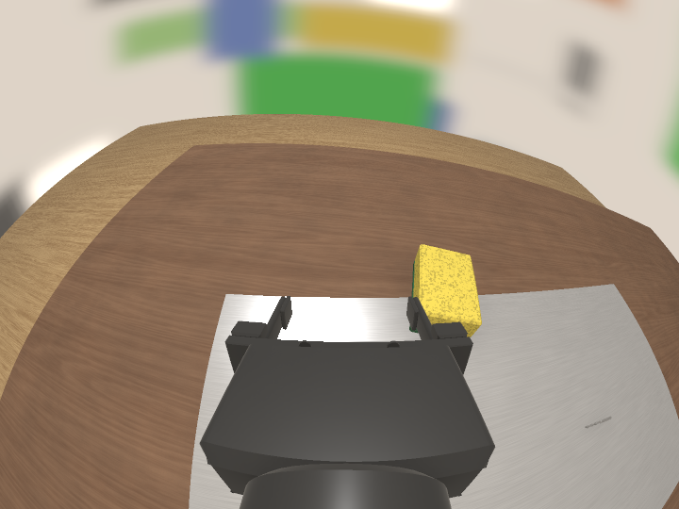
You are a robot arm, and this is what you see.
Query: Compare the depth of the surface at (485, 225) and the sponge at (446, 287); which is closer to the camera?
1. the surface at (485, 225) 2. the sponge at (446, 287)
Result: 2
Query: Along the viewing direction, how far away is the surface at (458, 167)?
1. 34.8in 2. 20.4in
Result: 2
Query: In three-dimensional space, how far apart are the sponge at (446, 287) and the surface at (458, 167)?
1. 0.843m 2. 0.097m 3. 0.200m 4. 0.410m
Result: 4
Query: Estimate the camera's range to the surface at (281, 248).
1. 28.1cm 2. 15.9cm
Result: 1
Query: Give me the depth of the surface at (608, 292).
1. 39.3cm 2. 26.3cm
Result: 2
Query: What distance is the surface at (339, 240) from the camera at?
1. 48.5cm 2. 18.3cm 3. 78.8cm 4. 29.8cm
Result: 4
